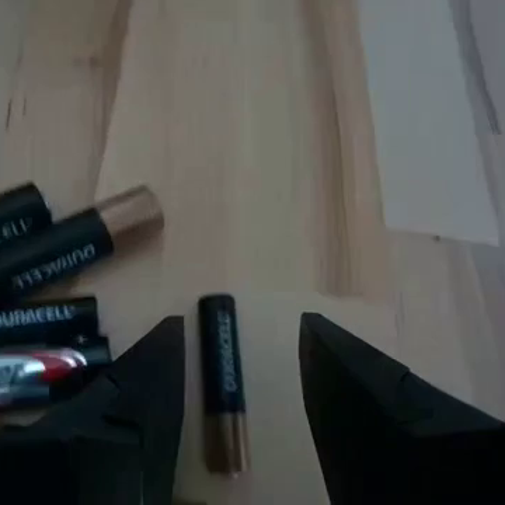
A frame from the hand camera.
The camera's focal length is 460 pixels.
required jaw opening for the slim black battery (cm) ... 1
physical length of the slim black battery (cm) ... 4
